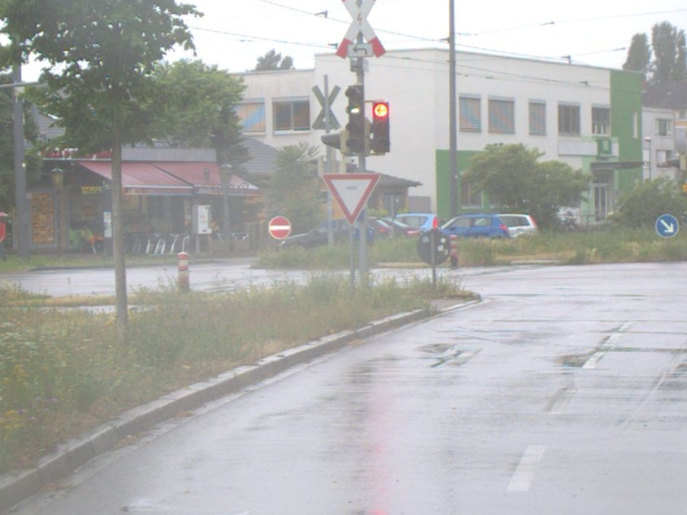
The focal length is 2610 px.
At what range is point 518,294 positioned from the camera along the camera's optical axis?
43871 mm

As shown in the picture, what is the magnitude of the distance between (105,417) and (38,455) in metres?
3.24

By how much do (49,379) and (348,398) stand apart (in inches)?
741

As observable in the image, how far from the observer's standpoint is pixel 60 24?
23884 mm

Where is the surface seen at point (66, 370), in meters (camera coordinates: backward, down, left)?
(-17.73, 0.76, 1.89)

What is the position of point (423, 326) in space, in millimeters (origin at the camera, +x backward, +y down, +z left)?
(-34716, 911, -1062)

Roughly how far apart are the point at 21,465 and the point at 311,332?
15.2 m

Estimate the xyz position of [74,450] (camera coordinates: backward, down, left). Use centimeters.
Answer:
(-1524, 113, 157)

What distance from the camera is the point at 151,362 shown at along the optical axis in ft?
67.2

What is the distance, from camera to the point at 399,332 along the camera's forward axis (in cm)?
3707

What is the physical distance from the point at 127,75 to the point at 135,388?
5.96 m

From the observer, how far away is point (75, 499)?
13.9 m

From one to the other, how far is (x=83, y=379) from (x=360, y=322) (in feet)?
46.7

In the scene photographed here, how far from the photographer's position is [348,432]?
122 feet

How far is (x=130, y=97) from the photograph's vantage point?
24.0 meters

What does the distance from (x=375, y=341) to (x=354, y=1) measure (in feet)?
38.8

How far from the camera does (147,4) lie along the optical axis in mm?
23448

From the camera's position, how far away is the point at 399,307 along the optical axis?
36752mm
